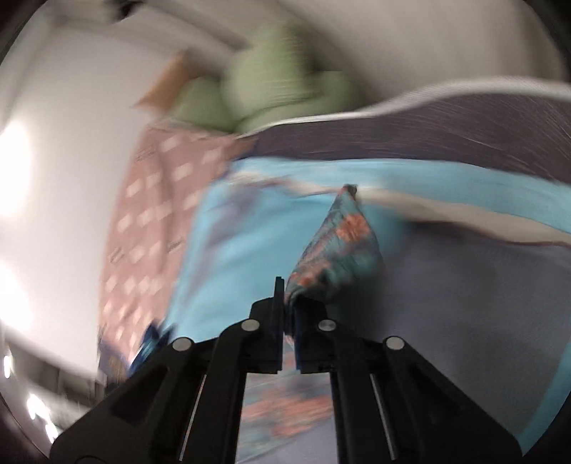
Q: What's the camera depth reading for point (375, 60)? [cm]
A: 57.3 centimeters
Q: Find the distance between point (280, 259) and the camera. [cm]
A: 24.3 centimeters
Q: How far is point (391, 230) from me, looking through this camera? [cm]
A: 16.2 centimeters
